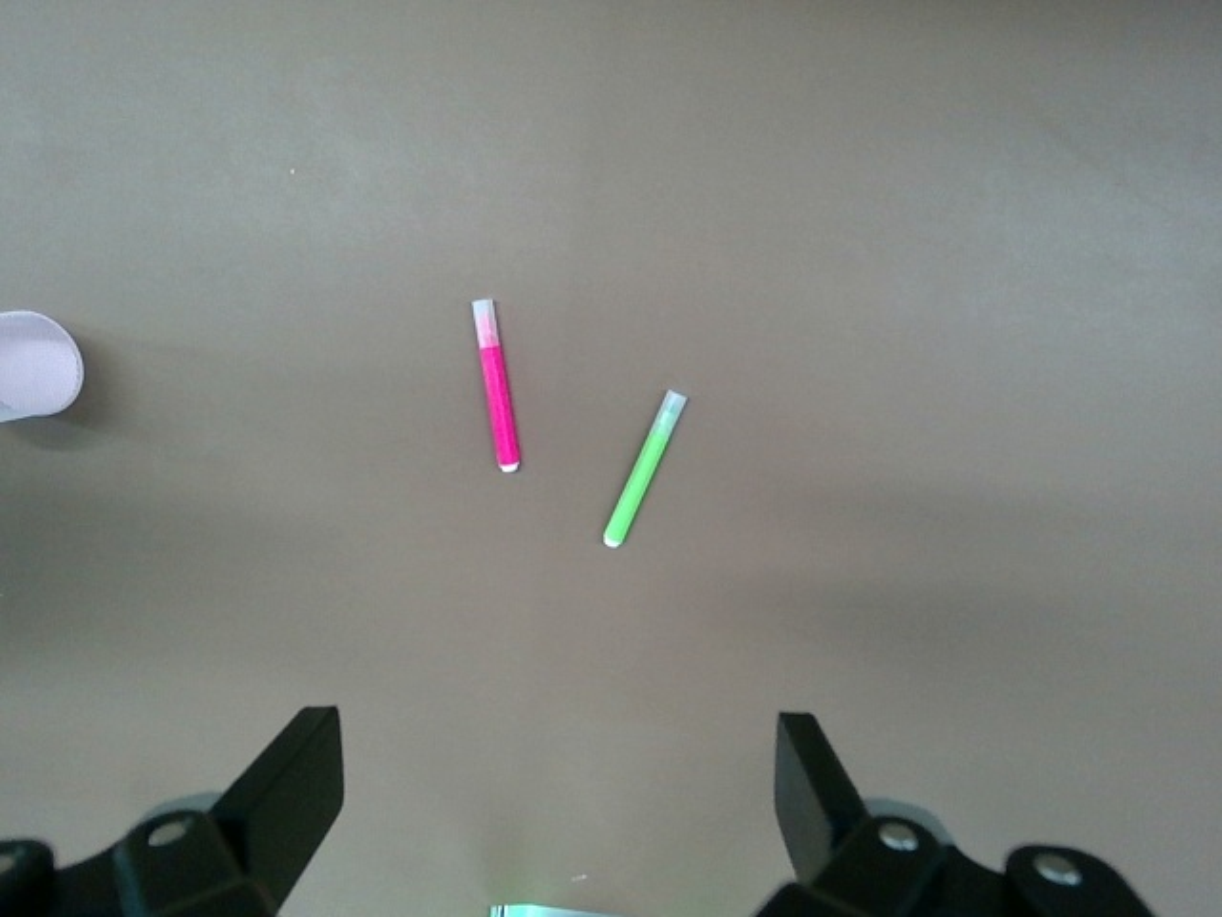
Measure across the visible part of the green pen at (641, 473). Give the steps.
Real size ≈ 13.4 cm
Edge pixels: (609, 546), (678, 393)
Size in pixels = sqrt((678 - 609)^2 + (546 - 393)^2) = 168 px
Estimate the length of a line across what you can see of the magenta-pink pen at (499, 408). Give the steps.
Real size ≈ 13.1 cm
Edge pixels: (481, 301), (510, 471)
Size in pixels = sqrt((510 - 481)^2 + (471 - 301)^2) = 172 px
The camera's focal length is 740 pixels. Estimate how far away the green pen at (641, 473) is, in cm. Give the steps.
Distance = focal length * real size / size in pixels = 740 * 13.4 / 168 = 59.0 cm
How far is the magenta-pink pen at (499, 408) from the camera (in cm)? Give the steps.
Distance = focal length * real size / size in pixels = 740 * 13.1 / 172 = 56.4 cm
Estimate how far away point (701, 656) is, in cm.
61.8
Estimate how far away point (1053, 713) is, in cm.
62.0
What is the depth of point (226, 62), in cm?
53.1
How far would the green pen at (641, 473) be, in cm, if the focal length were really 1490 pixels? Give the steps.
Distance = focal length * real size / size in pixels = 1490 * 13.4 / 168 = 118.8 cm
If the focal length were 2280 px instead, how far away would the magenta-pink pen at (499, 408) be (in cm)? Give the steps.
Distance = focal length * real size / size in pixels = 2280 * 13.1 / 172 = 173.7 cm
